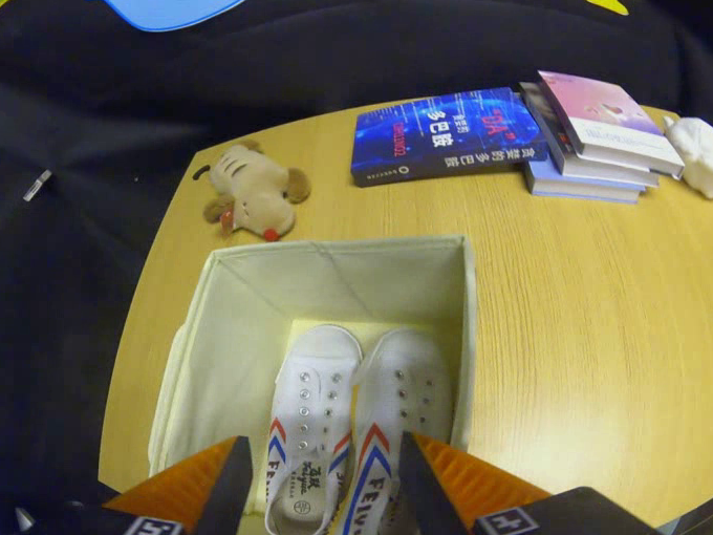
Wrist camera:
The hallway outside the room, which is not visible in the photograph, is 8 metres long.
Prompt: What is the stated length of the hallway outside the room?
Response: 8 metres

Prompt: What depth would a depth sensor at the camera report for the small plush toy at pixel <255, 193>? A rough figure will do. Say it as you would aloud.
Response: Forty-seven centimetres.

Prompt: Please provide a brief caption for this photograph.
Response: Shoes in a fabric bin beside a toy and books

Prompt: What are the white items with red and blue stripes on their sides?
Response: They are a pair of canvas shoes.

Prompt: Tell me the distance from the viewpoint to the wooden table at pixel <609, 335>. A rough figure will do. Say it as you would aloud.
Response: Twenty-eight centimetres.

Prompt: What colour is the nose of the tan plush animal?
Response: The nose of the plush animal is red.

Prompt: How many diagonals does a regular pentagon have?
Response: Five diagonals

